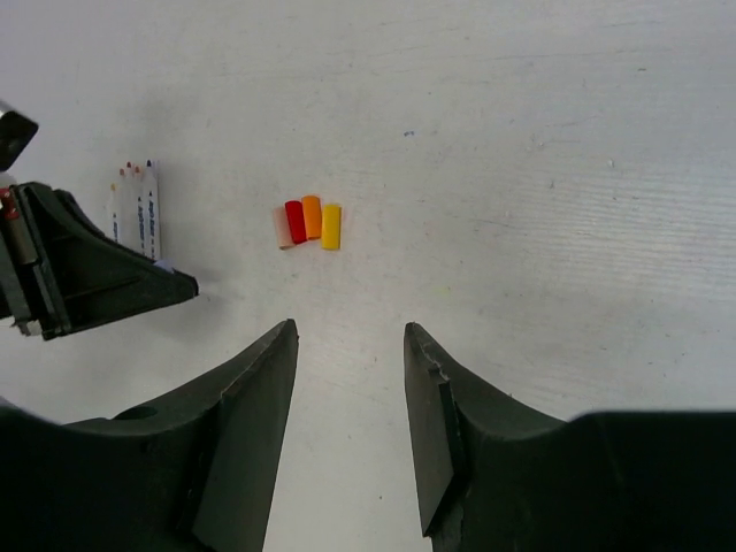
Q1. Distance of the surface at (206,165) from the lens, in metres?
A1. The depth is 0.389m.

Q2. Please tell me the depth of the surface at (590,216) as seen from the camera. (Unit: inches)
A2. Somewhere near 9.3in.

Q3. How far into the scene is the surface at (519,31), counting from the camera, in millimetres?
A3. The camera is 255mm from the surface at (519,31).

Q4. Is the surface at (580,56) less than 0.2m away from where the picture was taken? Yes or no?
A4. no

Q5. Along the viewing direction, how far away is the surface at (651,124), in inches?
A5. Depth: 8.7in.

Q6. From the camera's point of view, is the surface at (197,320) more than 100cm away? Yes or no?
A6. no

